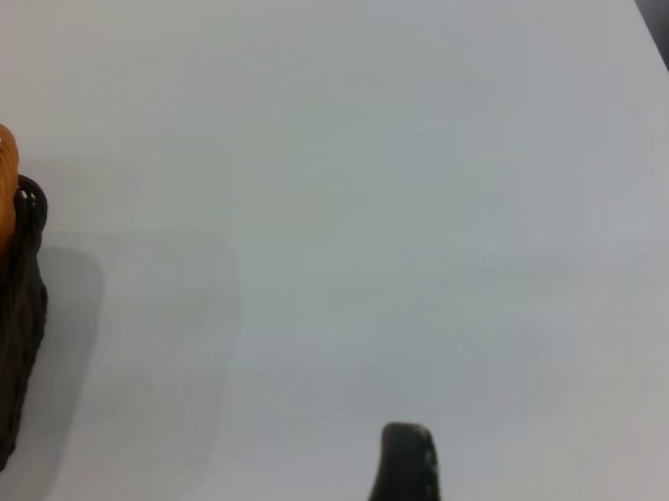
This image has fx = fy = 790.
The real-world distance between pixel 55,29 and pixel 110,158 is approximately 17.2 cm.
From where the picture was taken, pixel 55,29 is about 71.4 cm away.
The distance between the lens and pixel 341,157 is 60.9 cm.
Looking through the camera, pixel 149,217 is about 58.8 cm away.
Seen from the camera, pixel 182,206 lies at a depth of 59.2 cm.
